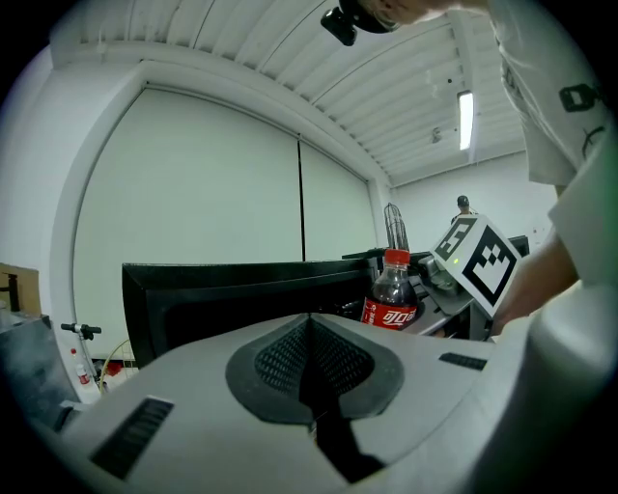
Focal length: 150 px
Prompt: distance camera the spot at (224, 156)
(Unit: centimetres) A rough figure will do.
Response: 93 cm

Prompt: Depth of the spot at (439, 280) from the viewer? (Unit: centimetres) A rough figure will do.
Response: 13 cm

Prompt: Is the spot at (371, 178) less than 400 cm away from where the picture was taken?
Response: yes

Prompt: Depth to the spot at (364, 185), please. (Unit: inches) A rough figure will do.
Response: 96 in

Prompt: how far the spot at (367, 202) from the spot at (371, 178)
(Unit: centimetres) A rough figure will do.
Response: 51 cm

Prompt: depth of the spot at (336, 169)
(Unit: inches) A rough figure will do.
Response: 75 in

